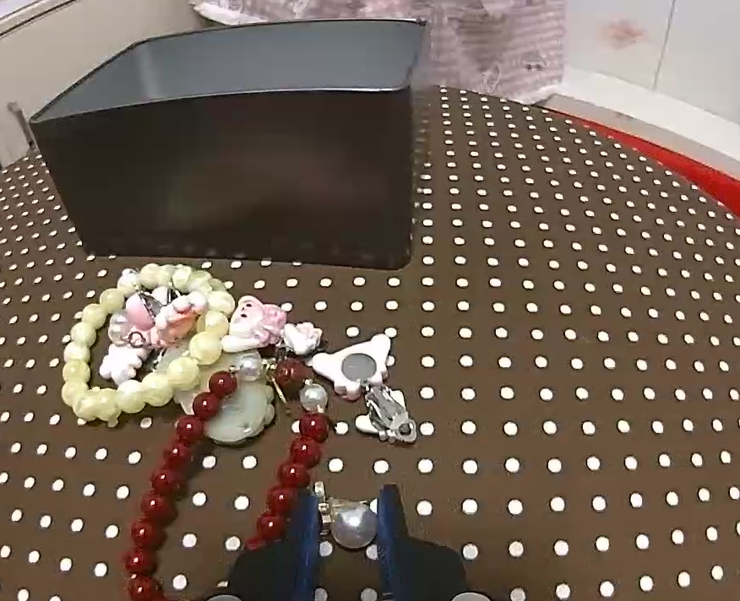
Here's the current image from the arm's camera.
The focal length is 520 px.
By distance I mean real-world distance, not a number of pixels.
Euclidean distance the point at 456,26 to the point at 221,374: 91.7 centimetres
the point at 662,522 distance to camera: 11.7 centimetres
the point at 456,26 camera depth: 86.0 centimetres
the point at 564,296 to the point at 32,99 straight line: 88.4 centimetres
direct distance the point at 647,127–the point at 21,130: 125.6 centimetres
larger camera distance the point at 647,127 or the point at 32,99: the point at 647,127
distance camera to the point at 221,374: 13.7 centimetres
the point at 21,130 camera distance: 69.9 centimetres
